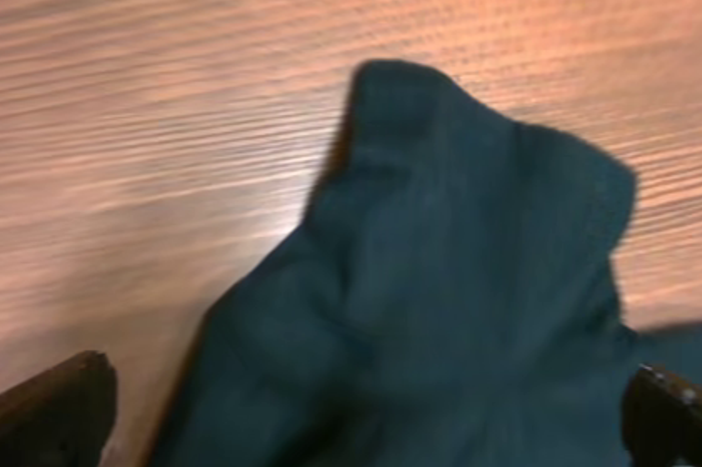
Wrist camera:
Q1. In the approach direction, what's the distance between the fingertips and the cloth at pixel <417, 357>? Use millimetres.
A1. 95mm from the fingertips.

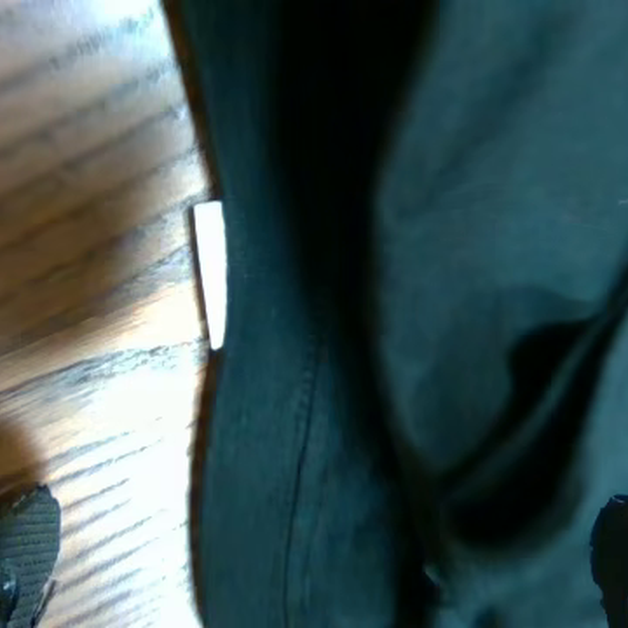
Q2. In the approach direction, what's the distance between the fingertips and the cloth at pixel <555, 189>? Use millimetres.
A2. 56mm from the fingertips.

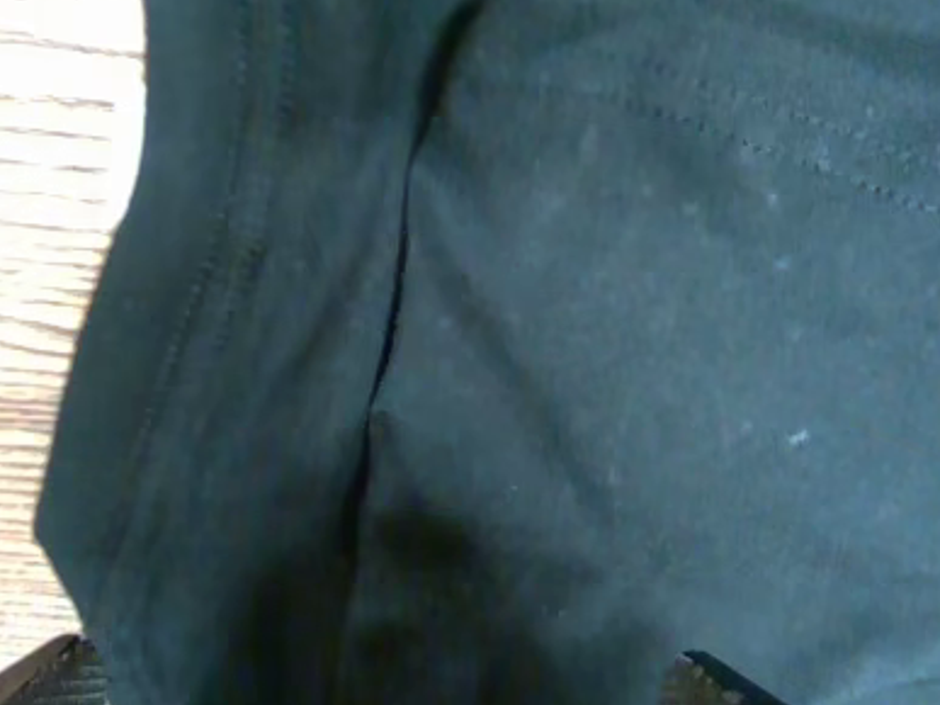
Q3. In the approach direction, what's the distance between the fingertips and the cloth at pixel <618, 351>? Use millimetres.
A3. 77mm from the fingertips.

